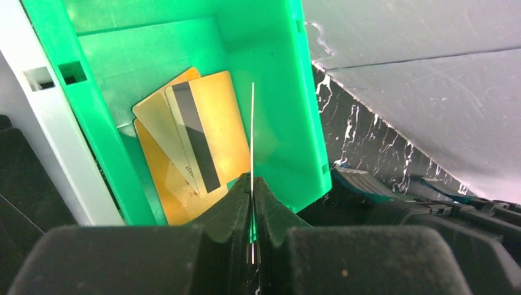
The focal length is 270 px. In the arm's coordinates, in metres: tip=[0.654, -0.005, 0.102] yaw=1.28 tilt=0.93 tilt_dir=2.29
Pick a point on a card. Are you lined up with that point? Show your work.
Card: at (201, 98)
Going straight down, the gripper lands at: (206, 165)
Gap right in the picture: about -0.002 m
Gap up in the picture: about 0.048 m
Picture right, in the arm's axes = (cos(yaw), sin(yaw)) = (cos(1.28), sin(1.28)) = (0.287, 0.958)
Picture up, in the arm's axes = (-sin(yaw), cos(yaw)) = (-0.958, 0.287)
Move = gap right * picture right + gap up * picture up = -0.002 * (0.287, 0.958) + 0.048 * (-0.958, 0.287) = (-0.047, 0.012) m
Goal = tip + move = (0.654, -0.005) + (-0.047, 0.012) = (0.607, 0.007) m
Distance to move = sqrt((-0.047)^2 + 0.012^2) = 0.049 m
Lined up (within 0.02 m)? 0.049 >= 0.02, so no
